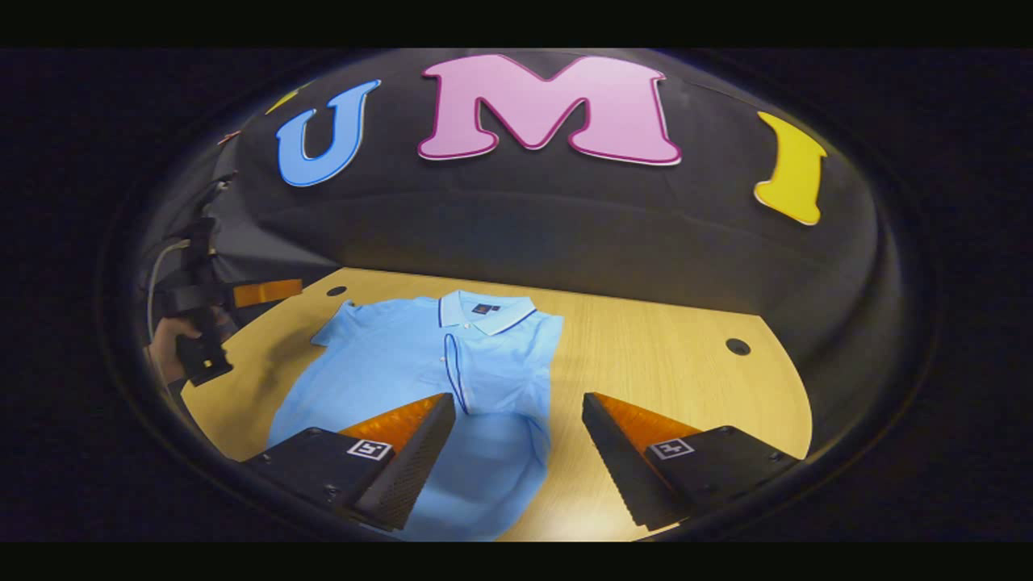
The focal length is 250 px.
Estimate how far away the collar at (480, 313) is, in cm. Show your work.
Physical size ~ 16.3 cm
Opposite edges: (438, 309), (526, 318)
Size in pixels = sqrt((526 - 438)**2 + (318 - 309)**2) = 88 px
Depth = focal length * physical size / size in pixels = 250 * 16.3 / 88 = 46.3 cm
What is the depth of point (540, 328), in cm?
39.6
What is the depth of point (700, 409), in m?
0.231
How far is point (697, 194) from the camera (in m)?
0.259
